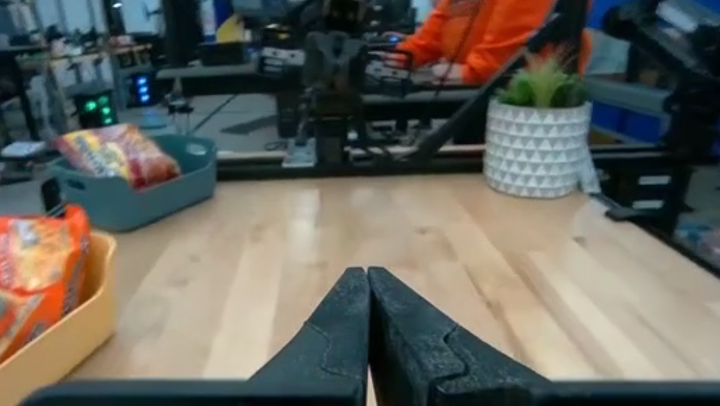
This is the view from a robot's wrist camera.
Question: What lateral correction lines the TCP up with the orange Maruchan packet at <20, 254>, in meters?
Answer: Around 0.25 m to the left.

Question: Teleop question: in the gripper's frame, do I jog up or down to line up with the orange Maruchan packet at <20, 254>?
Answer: Move down.

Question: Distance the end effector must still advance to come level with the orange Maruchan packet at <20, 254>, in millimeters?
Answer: The orange Maruchan packet at <20, 254>: 218 mm.

